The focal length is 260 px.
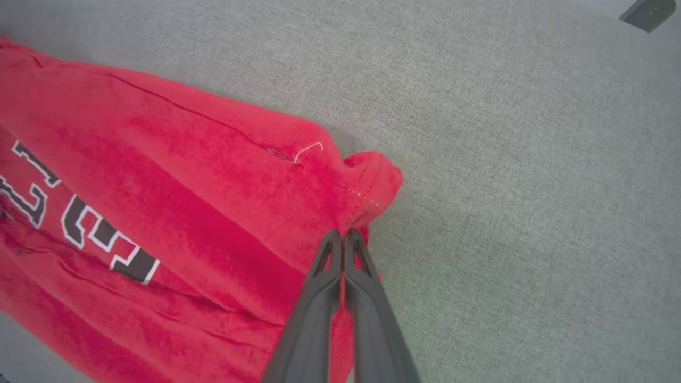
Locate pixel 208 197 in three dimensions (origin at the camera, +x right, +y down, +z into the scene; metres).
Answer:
(-0.079, 0.004, 0.157)

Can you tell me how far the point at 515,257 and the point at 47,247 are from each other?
11.68 inches

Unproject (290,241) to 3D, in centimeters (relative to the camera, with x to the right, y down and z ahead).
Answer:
(-2.8, 2.8, 14.6)

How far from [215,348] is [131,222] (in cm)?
9.2

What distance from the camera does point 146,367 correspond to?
0.145 meters

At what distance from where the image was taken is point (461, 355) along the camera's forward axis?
14.7 cm

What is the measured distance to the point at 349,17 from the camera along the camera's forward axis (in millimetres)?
195

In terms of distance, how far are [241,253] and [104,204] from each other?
0.326 ft

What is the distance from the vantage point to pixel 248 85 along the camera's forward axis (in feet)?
0.598

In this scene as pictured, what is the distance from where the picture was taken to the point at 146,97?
173 mm

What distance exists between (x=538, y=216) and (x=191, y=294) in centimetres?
21.6

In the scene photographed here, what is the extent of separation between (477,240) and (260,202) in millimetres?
131

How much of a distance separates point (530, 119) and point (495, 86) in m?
0.032

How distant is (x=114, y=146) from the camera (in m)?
0.169

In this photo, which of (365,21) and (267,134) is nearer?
(267,134)

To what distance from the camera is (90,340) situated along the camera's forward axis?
151mm

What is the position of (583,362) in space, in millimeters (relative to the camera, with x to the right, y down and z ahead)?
(142, 100, 145)

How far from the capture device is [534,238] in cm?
15.8

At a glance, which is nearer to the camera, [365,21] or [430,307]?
[430,307]

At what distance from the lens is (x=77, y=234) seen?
168 mm
